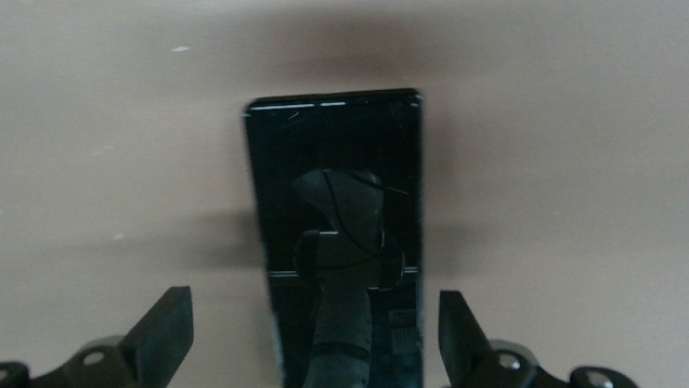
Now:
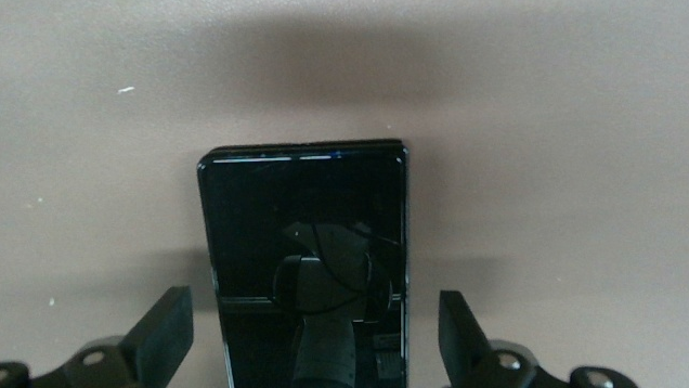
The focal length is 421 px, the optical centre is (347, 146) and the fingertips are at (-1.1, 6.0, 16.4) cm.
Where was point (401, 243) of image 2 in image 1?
[413, 195]
